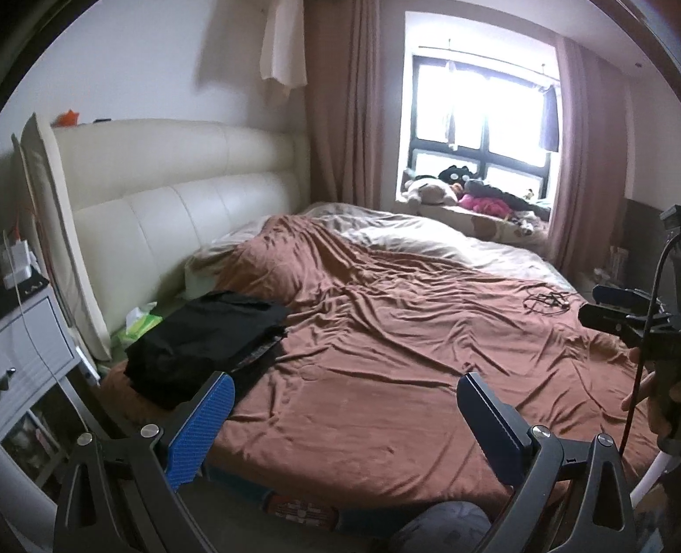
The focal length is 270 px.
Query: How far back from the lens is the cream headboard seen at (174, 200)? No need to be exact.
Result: about 79 cm
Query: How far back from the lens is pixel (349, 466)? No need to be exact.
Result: about 35 cm
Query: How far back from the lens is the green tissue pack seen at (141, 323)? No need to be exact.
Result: about 58 cm
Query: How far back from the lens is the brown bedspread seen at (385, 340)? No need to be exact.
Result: about 69 cm
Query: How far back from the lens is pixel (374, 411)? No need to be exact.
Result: about 47 cm
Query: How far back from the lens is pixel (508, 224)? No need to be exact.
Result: about 162 cm
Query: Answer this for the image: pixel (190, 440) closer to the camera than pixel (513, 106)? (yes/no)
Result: yes
